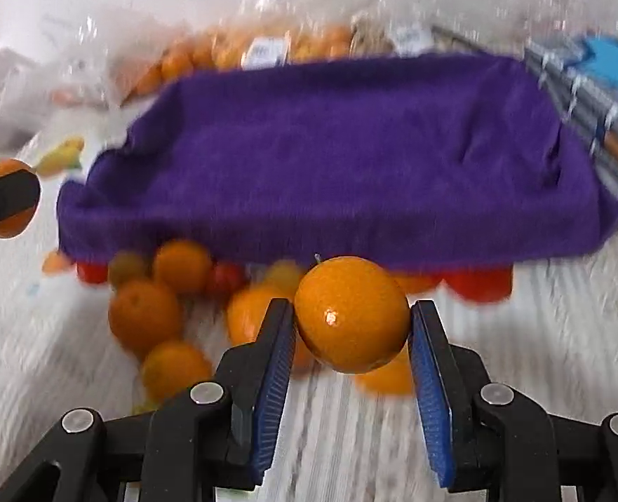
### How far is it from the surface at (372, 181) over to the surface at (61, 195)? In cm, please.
Roughly 22.2 centimeters in a straight line.

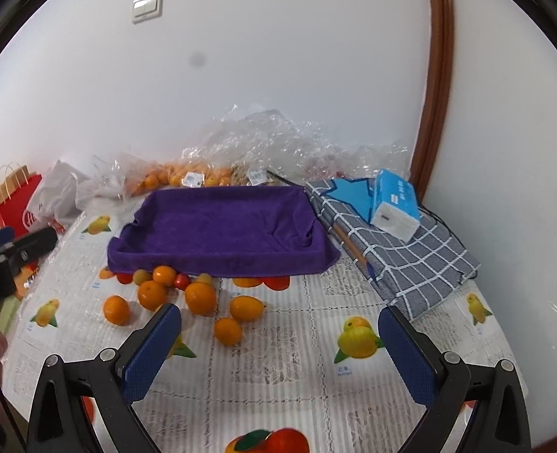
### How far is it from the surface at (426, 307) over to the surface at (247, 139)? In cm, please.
Roughly 53.1 centimeters in a straight line.

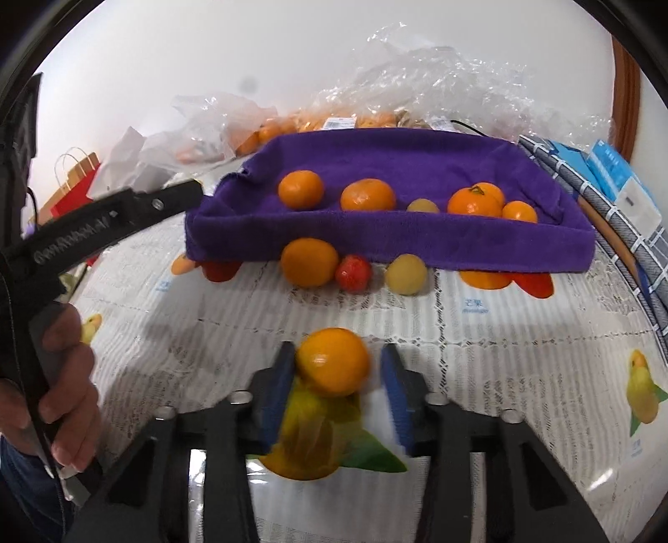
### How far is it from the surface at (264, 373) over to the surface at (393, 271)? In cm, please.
Roughly 9.4 centimeters in a straight line.

